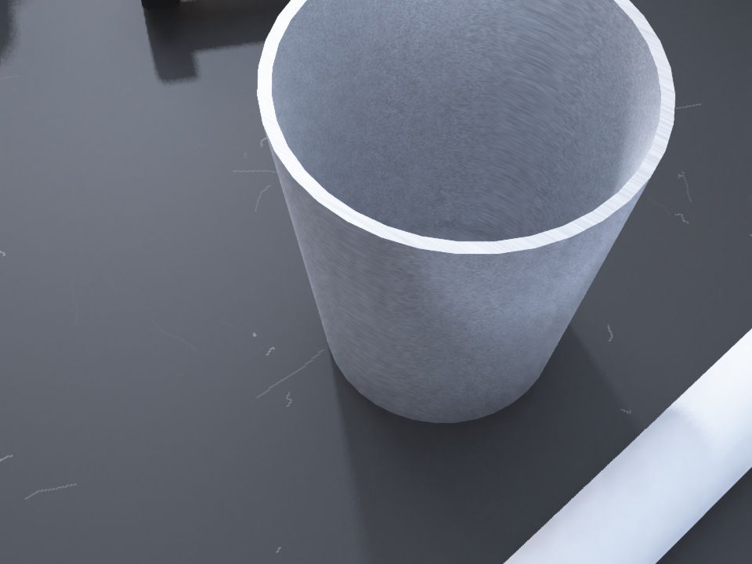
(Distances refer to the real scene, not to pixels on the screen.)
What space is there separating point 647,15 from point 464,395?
164 millimetres

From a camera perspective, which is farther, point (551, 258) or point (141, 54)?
point (141, 54)

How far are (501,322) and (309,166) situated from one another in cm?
6.6

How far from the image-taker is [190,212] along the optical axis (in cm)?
40.8

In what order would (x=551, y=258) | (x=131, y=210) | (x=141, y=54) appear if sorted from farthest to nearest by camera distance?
1. (x=141, y=54)
2. (x=131, y=210)
3. (x=551, y=258)

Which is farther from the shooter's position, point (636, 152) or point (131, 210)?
point (131, 210)

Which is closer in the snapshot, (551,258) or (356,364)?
(551,258)

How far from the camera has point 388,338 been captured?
1.080 ft

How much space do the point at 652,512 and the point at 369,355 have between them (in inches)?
3.03

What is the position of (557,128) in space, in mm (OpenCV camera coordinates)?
(46, -39, 357)

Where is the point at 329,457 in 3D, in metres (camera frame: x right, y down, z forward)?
(-0.012, 0.045, 0.367)

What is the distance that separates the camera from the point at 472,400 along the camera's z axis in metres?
0.360

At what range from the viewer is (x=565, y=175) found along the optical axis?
1.188 feet

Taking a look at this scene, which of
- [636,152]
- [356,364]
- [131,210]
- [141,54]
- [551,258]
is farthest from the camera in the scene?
[141,54]

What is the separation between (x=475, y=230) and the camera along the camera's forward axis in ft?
1.314

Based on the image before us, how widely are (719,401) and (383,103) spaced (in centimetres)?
11.2

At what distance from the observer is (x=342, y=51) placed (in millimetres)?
339

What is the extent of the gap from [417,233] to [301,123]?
76 millimetres

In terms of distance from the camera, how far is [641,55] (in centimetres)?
31.6

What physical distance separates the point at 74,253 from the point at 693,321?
0.174 m

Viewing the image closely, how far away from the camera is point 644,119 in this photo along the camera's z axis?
0.315 metres

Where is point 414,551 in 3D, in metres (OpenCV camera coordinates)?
(0.010, 0.067, 0.354)

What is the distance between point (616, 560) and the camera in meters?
0.329
